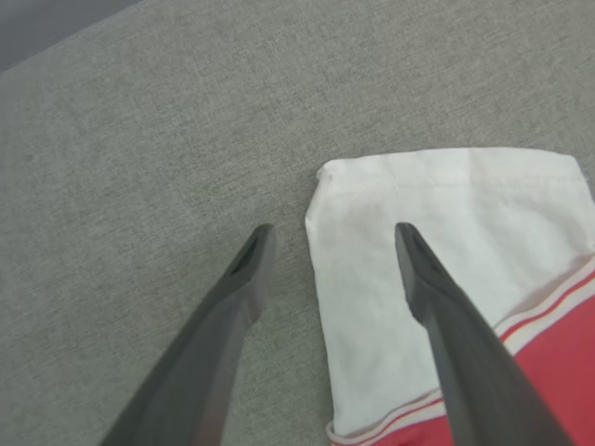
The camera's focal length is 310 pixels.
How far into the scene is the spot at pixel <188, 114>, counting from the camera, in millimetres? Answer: Maybe 143 millimetres.
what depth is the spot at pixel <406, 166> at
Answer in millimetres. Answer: Close to 136 millimetres.
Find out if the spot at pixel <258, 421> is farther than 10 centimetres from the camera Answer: yep
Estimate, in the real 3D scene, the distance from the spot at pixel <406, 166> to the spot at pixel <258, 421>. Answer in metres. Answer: About 0.138 metres apart.
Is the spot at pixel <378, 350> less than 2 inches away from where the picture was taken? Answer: nope
